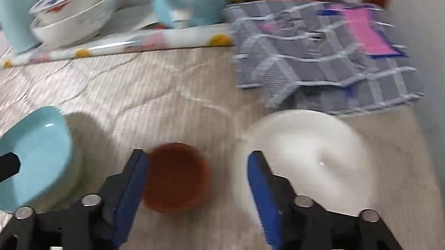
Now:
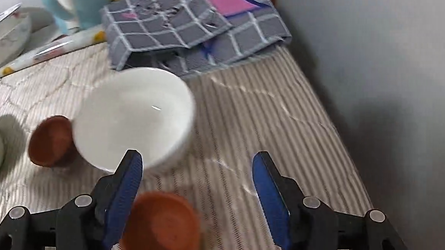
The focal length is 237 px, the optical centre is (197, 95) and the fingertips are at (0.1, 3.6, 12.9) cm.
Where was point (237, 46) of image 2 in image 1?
[380, 94]
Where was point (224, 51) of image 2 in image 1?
[363, 95]
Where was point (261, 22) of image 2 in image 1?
[401, 72]
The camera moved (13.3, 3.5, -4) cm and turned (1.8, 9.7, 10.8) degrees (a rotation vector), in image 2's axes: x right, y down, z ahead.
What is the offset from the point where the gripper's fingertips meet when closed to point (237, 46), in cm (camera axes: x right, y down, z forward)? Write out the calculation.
In image 1: (380, 94)
Lens distortion: too large to triangulate
Depth ≈ 32.3 cm
Right of the camera ≈ 5.6 cm
Down from the camera ≈ -6.9 cm
From the fingertips = (right, down, depth) - fingertips = (5.6, -6.9, 32.3) - (0.1, 3.6, 12.9) = (5.5, -10.5, 19.4) cm
Between the fingers? no
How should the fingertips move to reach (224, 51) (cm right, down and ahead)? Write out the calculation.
In image 1: (363, 95)
Lens distortion: too large to triangulate
Depth ≈ 32.9 cm
Right of the camera = (x - centre x) * depth / focal length = (224 - 197) * 32.9 / 237 = 3.7 cm
Down from the camera = (y - centre y) * depth / focal length = (51 - 95) * 32.9 / 237 = -6.1 cm
From the fingertips = (right, down, depth) - fingertips = (3.7, -6.1, 32.9) - (0.1, 3.6, 12.9) = (3.6, -9.7, 20.0) cm
Between the fingers? no
